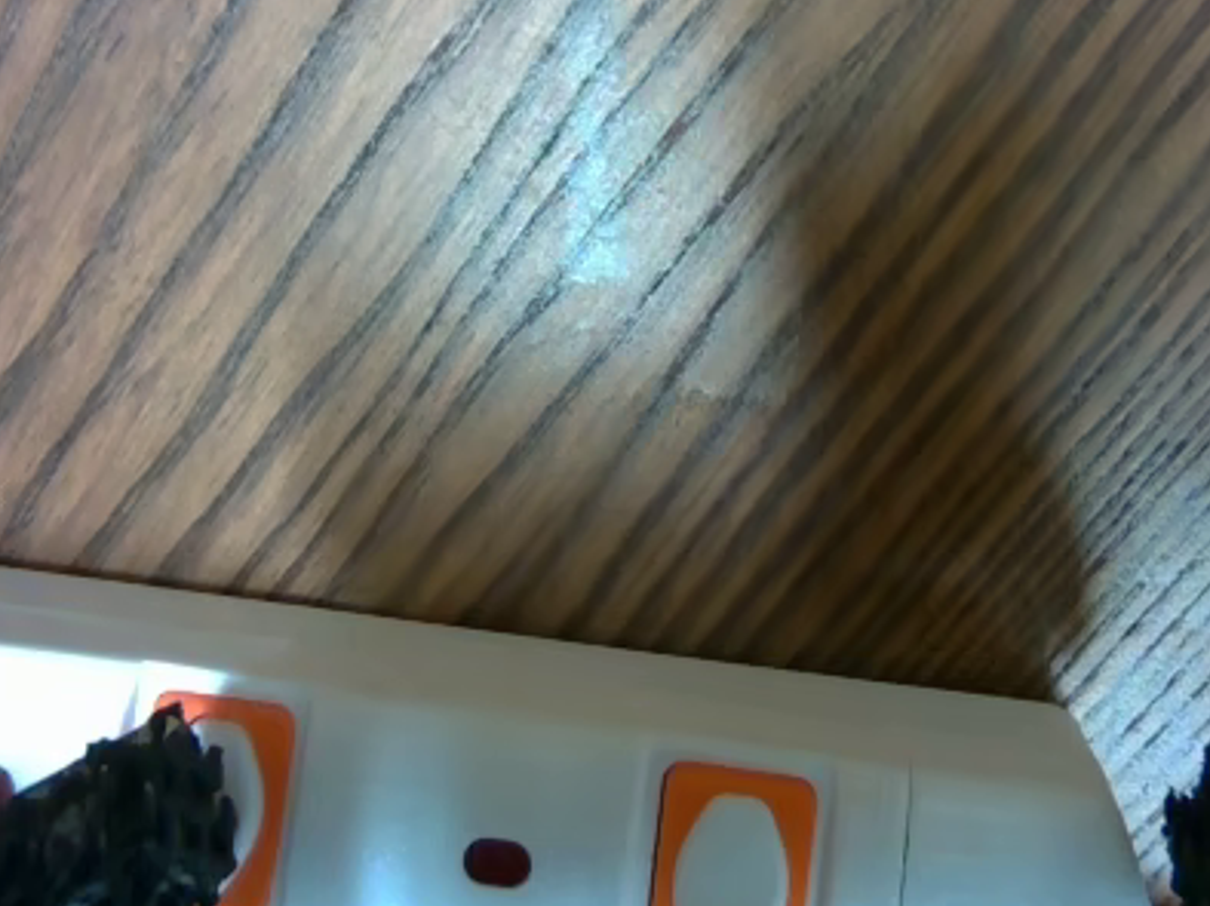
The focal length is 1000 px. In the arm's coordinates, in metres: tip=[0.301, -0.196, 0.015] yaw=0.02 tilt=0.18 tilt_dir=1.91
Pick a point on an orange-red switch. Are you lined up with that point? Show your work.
Orange-red switch: pixel (735, 855)
Going straight down, the gripper lands at: (716, 749)
Gap right in the image ≈ 0.002 m
Gap up in the image ≈ -0.009 m
Image right, in the arm's axes = (cos(yaw), sin(yaw)) = (cos(0.02), sin(0.02)) = (1.000, 0.020)
Image up, in the arm's axes = (-sin(yaw), cos(yaw)) = (-0.020, 1.000)
Move = gap right * image right + gap up * image up = 0.002 * (1.000, 0.020) + (-0.009) * (-0.020, 1.000) = (0.002, -0.009) m
Target = tip + move = (0.301, -0.196) + (0.002, -0.009) = (0.303, -0.205) m
Distance to move = sqrt(0.002^2 + (-0.009)^2) = 0.009 m
Lined up (within 0.02 m)? 0.009 < 0.02, so yes
